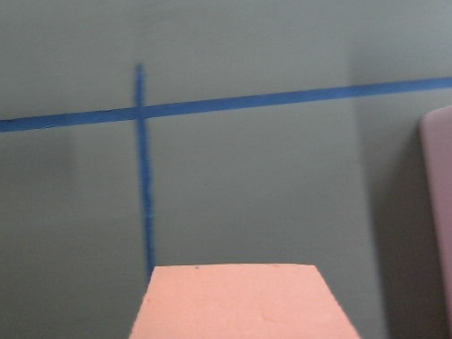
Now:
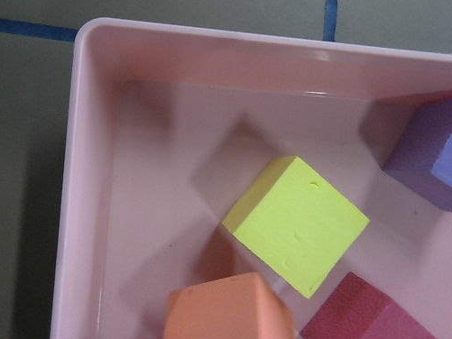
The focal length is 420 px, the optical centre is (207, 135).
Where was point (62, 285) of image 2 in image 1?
out of view
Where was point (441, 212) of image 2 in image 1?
out of view
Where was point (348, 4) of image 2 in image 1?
out of view
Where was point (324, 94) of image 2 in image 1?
out of view
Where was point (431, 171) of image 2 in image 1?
out of view
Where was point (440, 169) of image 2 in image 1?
out of view
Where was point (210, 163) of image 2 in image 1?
out of view
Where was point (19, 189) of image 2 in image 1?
[373, 221]
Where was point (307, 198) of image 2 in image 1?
out of view
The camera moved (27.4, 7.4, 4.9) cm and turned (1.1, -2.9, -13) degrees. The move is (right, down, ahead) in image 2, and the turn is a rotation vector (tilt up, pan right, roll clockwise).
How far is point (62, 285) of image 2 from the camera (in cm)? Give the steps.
In image 1: out of view, so can't triangulate
Depth ~ 20.4 cm
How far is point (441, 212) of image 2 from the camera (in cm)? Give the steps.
In image 1: out of view, so can't triangulate
Depth ~ 33.0 cm
